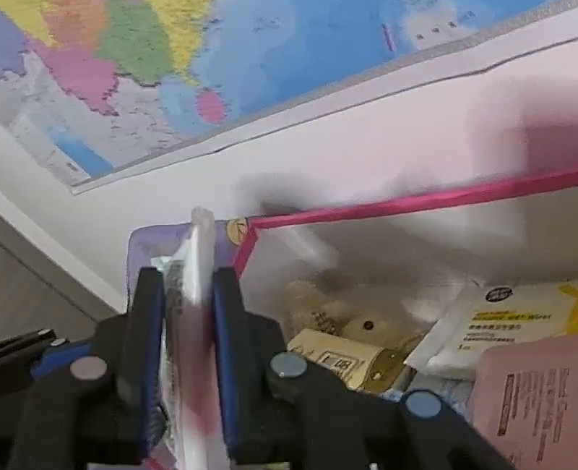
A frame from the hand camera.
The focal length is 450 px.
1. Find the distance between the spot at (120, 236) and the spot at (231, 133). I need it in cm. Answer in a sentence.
In the real scene, the spot at (120, 236) and the spot at (231, 133) are separated by 54.1 cm, point to point.
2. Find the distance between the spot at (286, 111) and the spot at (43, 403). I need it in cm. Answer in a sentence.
In the real scene, the spot at (286, 111) and the spot at (43, 403) are separated by 24.6 cm, point to point.
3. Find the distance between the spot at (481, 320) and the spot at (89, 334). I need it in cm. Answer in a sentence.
In the real scene, the spot at (481, 320) and the spot at (89, 334) are separated by 147.5 cm, point to point.
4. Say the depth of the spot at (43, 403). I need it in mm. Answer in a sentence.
Relative to the camera, the spot at (43, 403) sits at a depth of 64 mm.
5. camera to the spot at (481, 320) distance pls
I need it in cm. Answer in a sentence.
The distance between the lens and the spot at (481, 320) is 21.2 cm.
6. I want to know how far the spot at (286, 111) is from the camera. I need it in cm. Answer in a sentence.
From where the picture was taken, the spot at (286, 111) is about 28.1 cm away.
